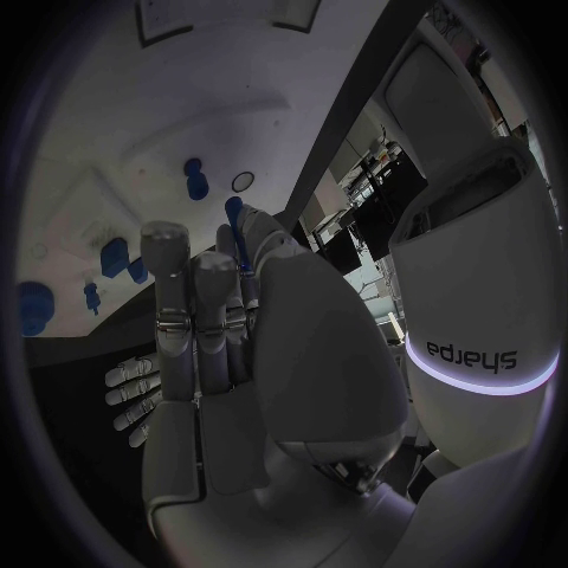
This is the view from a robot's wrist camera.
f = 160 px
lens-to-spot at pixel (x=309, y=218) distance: 157.4 cm
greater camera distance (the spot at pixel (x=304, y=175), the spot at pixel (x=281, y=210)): the spot at pixel (x=281, y=210)
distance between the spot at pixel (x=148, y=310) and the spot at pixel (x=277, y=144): 32.5 cm
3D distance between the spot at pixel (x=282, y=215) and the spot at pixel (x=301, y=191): 5.7 cm
